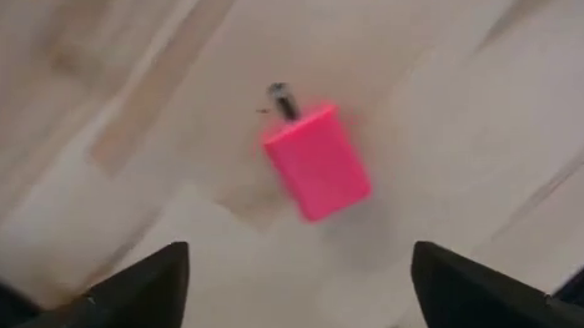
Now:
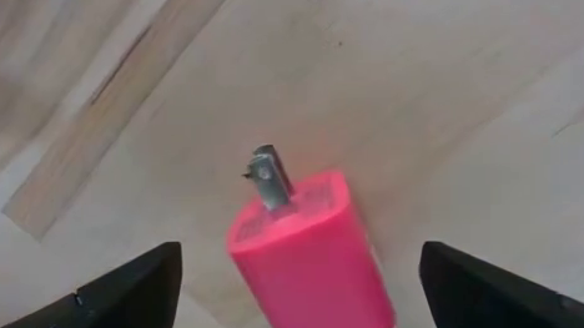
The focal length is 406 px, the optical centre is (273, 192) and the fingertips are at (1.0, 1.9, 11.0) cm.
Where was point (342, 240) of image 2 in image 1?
[336, 128]
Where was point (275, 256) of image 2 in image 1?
[294, 141]
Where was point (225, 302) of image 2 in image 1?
[253, 209]
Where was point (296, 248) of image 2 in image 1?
[308, 137]
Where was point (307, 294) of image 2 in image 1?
[317, 169]
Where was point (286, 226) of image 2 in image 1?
[300, 125]
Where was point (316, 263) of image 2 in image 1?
[321, 146]
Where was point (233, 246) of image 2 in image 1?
[265, 140]
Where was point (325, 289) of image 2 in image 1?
[328, 163]
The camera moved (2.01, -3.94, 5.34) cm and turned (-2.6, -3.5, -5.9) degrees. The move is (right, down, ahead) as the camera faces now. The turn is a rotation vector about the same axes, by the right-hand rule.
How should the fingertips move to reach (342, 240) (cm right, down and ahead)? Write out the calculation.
Same point in image 1: (336, 128)
Lens distortion: small
Without the rotation = (336, 128) rotated by (2.6, 3.5, 5.9) degrees = (370, 116)
Shift in y = 116 - 240 = -124 px
Pixels from centre = 116 - 192 = -76 px
Depth = (focal length · move down - pixels from centre · move ahead) / shift = (406 · (-3.94) - (-76) · 5.34) / (-124) = (-1599.64 - (-405.84)) / (-124) = -1193.8 / (-124) = 9.6 cm
Right of the camera = (x - centre x) · depth / focal length = (342 - 273) · 9.6 / 406 = 1.6 cm
Down from the camera = (y - centre y) · depth / focal length = (240 - 192) · 9.6 / 406 = 1.1 cm
From the fingertips = (right, down, depth) - fingertips = (1.6, 1.1, 9.6) - (1.0, 1.9, 11.0) = (0.6, -0.8, -1.4) cm
If I closed now, would that point be between the fingertips? maybe
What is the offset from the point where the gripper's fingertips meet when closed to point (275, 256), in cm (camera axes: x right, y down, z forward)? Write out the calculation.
Same point in image 1: (294, 141)
Lens distortion: small
Without the rotation = (294, 141) rotated by (2.6, 3.5, 5.9) degrees = (325, 126)
Shift in y = 126 - 256 = -130 px
Pixels from centre = 126 - 192 = -66 px
Depth = (focal length · move down - pixels from centre · move ahead) / shift = (406 · (-3.94) - (-66) · 5.34) / (-130) = (-1599.64 - (-352.44)) / (-130) = -1247.2 / (-130) = 9.6 cm
Right of the camera = (x - centre x) · depth / focal length = (275 - 273) · 9.6 / 406 = 0.0 cm
Down from the camera = (y - centre y) · depth / focal length = (256 - 192) · 9.6 / 406 = 1.5 cm
From the fingertips = (right, down, depth) - fingertips = (0.0, 1.5, 9.6) - (1.0, 1.9, 11.0) = (-1.0, -0.4, -1.4) cm
If I closed now, would that point be between the fingertips? yes
